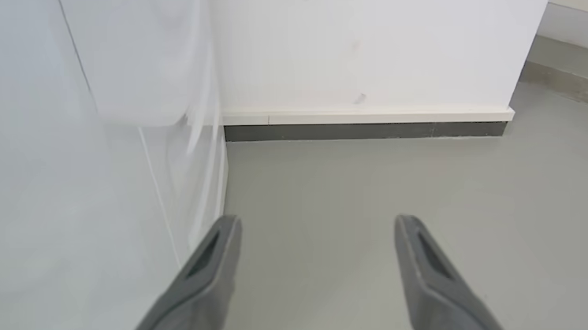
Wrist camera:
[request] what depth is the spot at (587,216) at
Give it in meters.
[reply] 0.742 meters
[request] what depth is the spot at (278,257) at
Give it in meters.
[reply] 0.666 meters
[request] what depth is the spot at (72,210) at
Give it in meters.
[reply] 0.271 meters
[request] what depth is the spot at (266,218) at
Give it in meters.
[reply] 0.746 meters
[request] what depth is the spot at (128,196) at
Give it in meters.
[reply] 0.270 meters
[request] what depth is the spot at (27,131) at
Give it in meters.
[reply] 0.233 meters
